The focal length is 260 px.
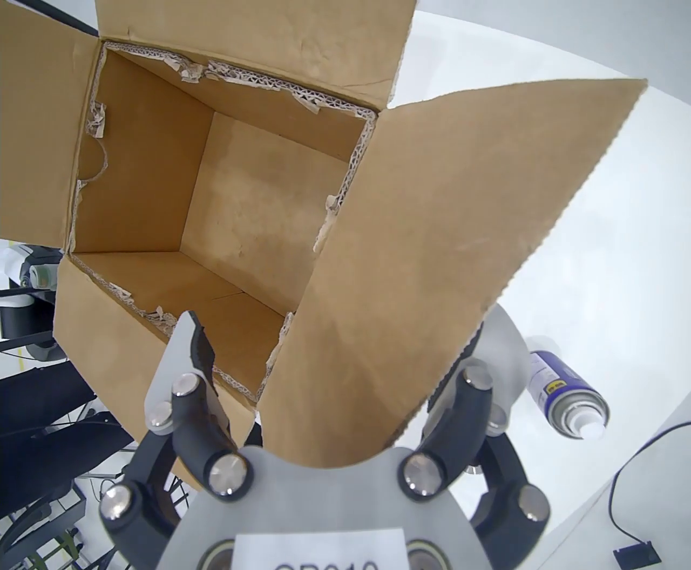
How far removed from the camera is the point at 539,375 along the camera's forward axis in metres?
0.230

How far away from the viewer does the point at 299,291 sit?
357 millimetres

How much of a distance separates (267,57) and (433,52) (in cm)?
21.1

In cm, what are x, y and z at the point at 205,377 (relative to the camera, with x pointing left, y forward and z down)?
(4.3, 8.6, 3.1)

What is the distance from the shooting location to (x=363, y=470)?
0.057 meters

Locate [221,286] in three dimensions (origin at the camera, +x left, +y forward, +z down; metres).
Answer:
(0.167, 0.376, 0.006)

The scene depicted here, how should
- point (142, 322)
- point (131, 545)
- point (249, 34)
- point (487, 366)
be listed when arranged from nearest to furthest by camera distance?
point (131, 545) < point (487, 366) < point (249, 34) < point (142, 322)

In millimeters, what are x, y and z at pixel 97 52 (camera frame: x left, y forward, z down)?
(234, 223, -229)

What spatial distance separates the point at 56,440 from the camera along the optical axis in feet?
2.039

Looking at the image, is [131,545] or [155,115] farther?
[155,115]

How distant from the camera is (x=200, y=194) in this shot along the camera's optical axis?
15.45 inches

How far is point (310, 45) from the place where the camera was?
14.3 cm

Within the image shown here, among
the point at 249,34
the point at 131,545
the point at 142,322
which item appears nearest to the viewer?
the point at 131,545

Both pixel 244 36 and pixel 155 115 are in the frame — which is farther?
pixel 155 115

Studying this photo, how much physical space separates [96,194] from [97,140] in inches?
2.42

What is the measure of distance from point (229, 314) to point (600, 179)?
1.386 ft

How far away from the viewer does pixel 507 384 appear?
0.075 m

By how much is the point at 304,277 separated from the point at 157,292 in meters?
0.174

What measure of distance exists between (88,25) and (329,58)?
2.487 ft

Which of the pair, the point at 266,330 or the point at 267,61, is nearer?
the point at 267,61

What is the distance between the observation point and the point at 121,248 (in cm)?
34.5

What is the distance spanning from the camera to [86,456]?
0.655 meters

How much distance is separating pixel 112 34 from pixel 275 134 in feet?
0.596
